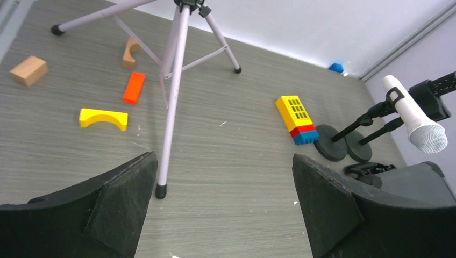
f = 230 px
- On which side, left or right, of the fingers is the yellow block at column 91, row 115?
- left
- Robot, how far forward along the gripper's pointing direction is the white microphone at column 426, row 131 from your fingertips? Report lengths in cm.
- around 16.1 centimeters
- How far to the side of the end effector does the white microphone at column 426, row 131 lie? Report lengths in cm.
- right: 33.7 centimeters
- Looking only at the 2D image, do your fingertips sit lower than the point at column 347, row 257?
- no
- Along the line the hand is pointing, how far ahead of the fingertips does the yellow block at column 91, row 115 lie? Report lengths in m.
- around 0.195 meters
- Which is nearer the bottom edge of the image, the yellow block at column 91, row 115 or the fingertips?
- the fingertips
